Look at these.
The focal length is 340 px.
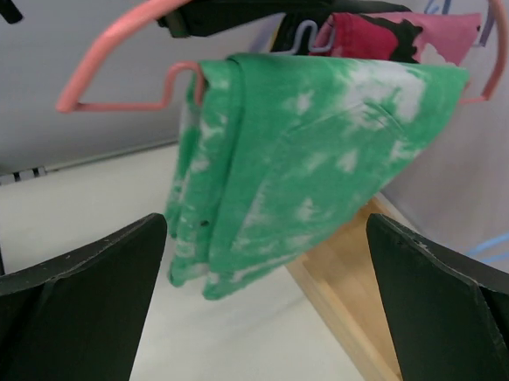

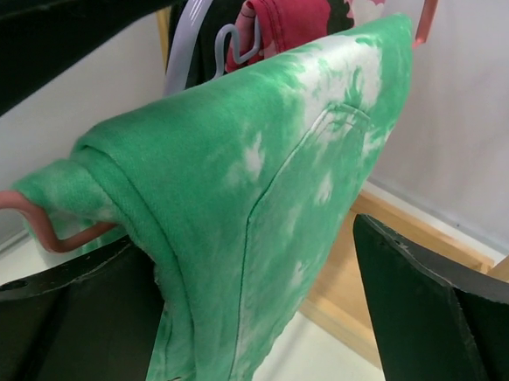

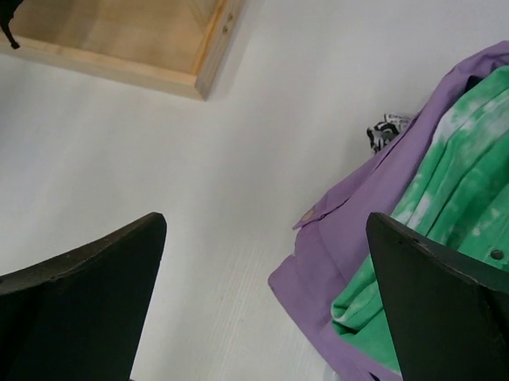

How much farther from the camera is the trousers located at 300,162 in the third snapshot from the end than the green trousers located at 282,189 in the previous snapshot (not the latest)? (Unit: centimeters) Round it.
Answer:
11 cm.
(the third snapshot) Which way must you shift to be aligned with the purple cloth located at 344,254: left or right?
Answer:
Right.
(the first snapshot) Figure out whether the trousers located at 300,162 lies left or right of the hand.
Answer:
Right.
